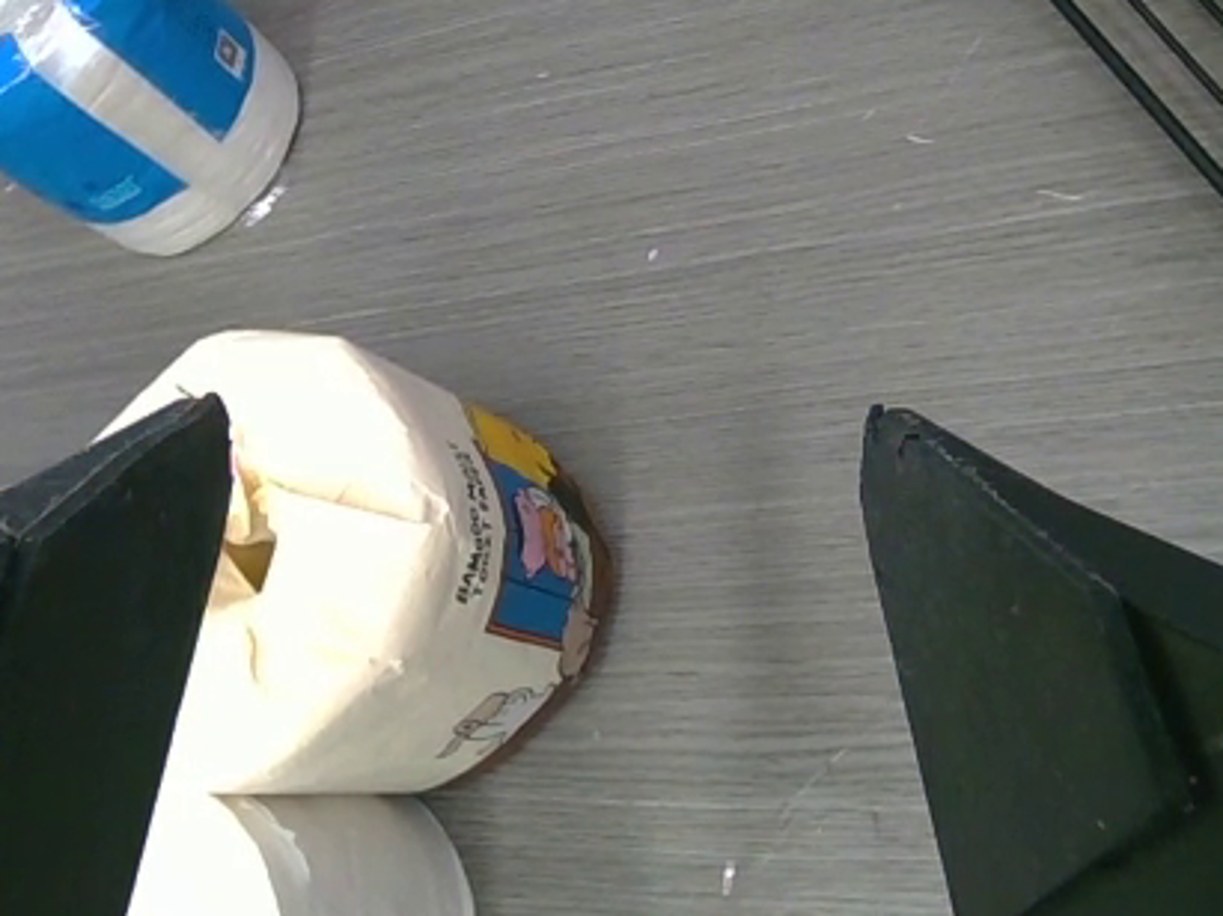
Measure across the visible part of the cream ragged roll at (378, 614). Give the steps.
Physical size ≈ 12.5 cm
Edge pixels: (334, 340), (407, 789)
Size in the image = sqrt((407 - 334)^2 + (789 - 340)^2) = 455 px
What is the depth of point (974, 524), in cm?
10.9
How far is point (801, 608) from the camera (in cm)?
34.2
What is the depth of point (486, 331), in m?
0.414
